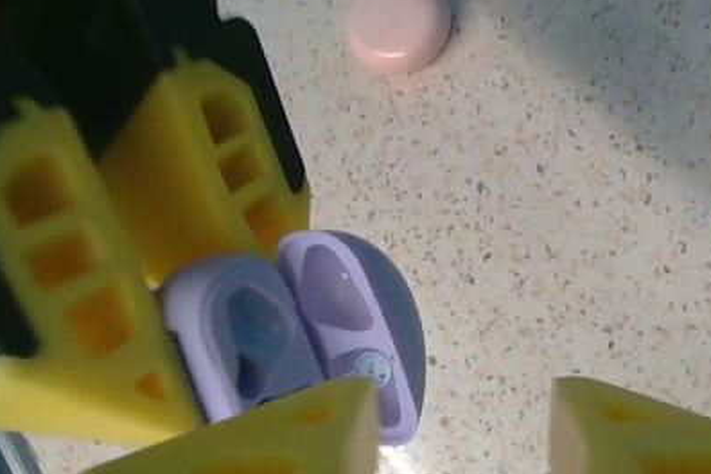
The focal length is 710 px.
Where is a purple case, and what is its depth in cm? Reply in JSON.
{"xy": [356, 304], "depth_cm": 13.4}
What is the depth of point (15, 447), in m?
0.36
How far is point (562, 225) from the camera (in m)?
0.28
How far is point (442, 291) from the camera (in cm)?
29.4
